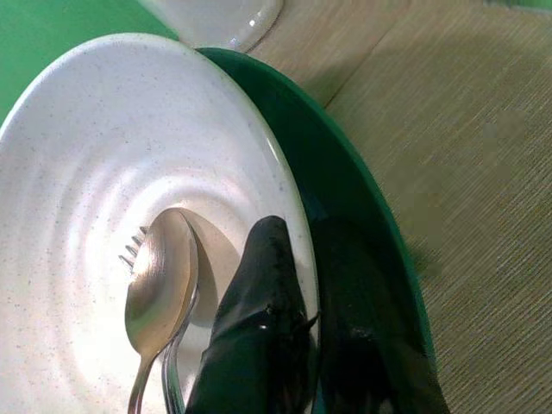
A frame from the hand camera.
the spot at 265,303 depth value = 63 millimetres.
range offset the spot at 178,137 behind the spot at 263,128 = 58 millimetres.
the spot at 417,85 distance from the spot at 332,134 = 136 millimetres.
